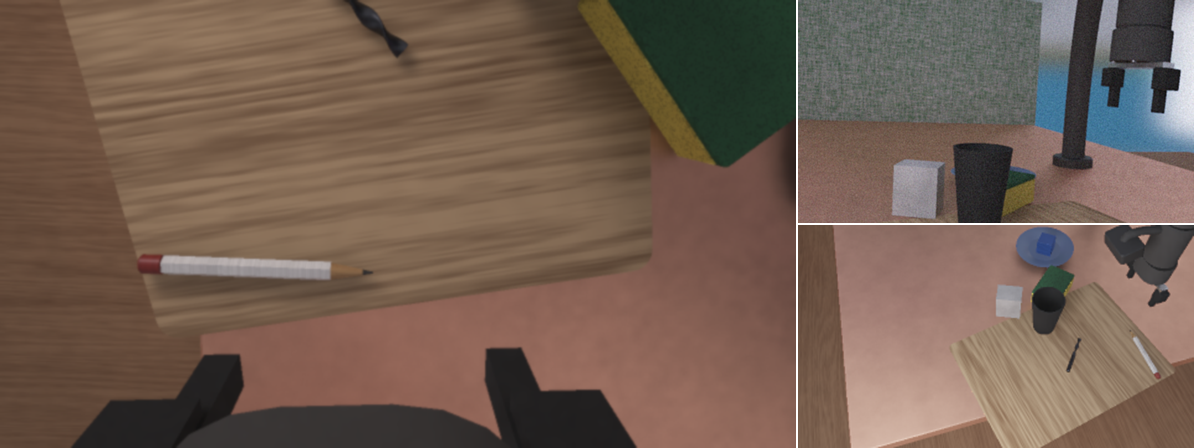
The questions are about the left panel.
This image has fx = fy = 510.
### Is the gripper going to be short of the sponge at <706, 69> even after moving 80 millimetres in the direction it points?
Yes.

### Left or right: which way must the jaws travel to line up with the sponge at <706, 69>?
Right.

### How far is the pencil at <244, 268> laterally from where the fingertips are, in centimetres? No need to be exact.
7 centimetres left.

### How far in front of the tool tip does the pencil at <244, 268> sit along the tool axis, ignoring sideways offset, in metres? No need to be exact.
0.14 metres.

